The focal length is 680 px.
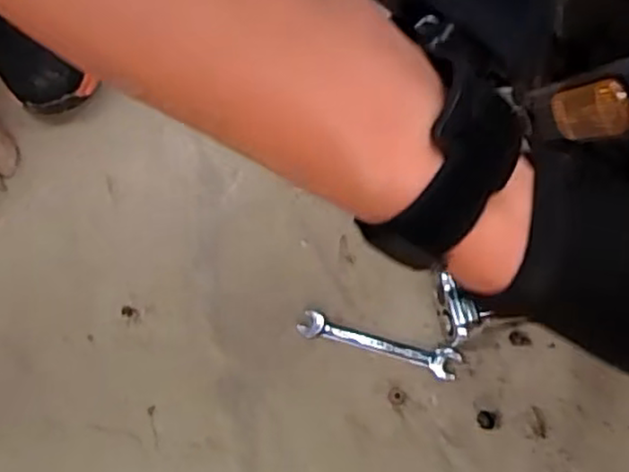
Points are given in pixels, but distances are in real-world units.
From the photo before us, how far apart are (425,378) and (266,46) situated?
16.36 inches

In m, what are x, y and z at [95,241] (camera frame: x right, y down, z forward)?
(-0.188, 0.005, 0.575)

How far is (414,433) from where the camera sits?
0.533 meters

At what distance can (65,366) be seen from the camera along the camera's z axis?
53.8 centimetres

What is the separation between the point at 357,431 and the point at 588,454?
0.586 ft

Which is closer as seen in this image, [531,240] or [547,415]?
[531,240]

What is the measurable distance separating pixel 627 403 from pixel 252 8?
1.586ft

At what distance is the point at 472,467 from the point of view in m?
0.531

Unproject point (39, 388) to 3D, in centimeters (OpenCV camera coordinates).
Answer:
(-21.8, 12.1, 53.2)

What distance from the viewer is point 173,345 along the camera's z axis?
54.7 centimetres

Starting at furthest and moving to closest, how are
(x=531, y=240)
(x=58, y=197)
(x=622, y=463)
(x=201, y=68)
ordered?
1. (x=58, y=197)
2. (x=622, y=463)
3. (x=531, y=240)
4. (x=201, y=68)

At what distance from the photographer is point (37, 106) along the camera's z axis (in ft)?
1.875

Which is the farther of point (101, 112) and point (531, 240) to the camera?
point (101, 112)

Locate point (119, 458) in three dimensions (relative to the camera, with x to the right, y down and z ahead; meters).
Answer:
(-0.151, 0.172, 0.520)

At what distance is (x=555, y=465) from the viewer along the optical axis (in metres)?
0.529

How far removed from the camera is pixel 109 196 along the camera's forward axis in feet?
1.929

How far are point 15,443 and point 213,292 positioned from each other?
0.190 m

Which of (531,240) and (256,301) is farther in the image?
(256,301)

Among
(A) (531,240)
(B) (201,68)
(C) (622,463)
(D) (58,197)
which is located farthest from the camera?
(D) (58,197)

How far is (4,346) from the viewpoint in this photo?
21.32 inches

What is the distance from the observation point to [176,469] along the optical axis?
20.52 inches

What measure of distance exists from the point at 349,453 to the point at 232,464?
9.1cm

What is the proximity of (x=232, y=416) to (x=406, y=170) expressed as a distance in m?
0.375
